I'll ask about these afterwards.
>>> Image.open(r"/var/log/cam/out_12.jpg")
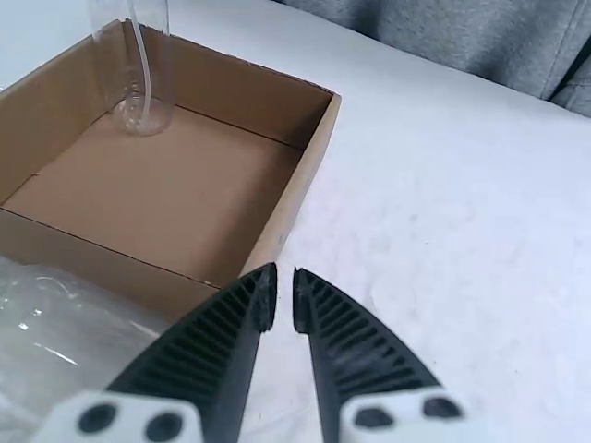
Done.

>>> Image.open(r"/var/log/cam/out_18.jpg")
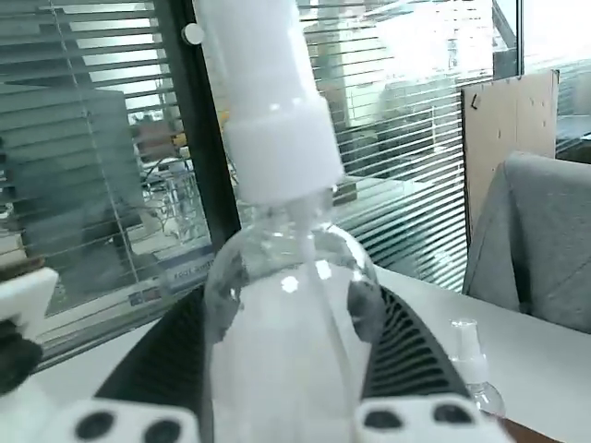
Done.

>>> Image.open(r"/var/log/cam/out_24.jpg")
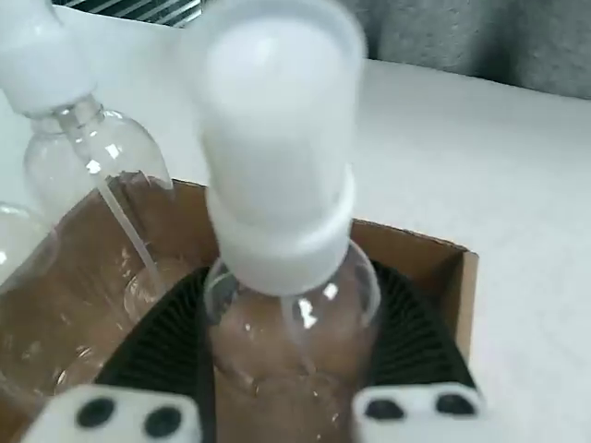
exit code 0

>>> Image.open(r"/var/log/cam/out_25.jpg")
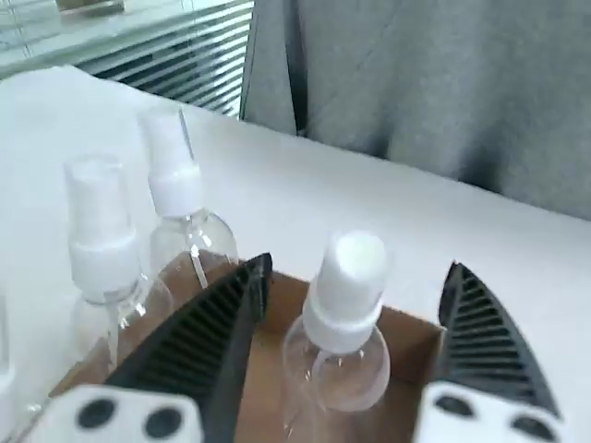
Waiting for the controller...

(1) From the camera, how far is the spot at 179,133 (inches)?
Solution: Measured from the camera, the spot at 179,133 is 6.7 inches away.
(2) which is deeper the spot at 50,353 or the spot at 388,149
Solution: Of the spot at 50,353 and the spot at 388,149, the one with the larger depth is the spot at 388,149.
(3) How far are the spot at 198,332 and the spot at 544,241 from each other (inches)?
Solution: Measured point to point, the spot at 198,332 and the spot at 544,241 are 14.9 inches apart.
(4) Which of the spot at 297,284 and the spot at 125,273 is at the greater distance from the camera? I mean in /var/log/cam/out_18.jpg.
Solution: Comparing how far the spot at 297,284 and the spot at 125,273 are from the camera, the farther is the spot at 125,273.
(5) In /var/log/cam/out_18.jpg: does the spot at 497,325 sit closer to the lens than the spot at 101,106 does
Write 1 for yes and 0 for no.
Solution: 1
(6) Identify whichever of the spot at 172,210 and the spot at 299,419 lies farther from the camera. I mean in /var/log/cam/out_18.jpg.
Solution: Of the spot at 172,210 and the spot at 299,419, the one sitting further away is the spot at 172,210.
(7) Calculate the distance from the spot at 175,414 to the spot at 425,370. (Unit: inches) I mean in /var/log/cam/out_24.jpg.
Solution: The real-world distance between the spot at 175,414 and the spot at 425,370 is approximately 2.0 inches.
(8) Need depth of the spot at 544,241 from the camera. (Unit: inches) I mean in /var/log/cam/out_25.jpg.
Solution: The range from the camera to the spot at 544,241 is 15.2 inches.
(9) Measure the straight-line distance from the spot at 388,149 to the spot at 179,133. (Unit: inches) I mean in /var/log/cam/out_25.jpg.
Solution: Between the spot at 388,149 and the spot at 179,133, the distance is 13.4 inches.
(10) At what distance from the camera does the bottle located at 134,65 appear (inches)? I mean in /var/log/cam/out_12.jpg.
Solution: The estimated depth of the bottle located at 134,65 from the camera is 9.9 inches.
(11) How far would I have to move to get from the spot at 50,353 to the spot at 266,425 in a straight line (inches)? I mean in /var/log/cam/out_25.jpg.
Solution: Straight-line distance, the spot at 50,353 to the spot at 266,425: 6.0 inches.
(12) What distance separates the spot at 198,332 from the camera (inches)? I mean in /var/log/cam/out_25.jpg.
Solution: The distance from the camera to the spot at 198,332 comes out to 3.8 inches.
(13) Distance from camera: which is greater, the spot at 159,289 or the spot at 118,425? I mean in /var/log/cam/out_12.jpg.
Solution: Of the two, the spot at 159,289 and the spot at 118,425, the farther is the spot at 159,289.
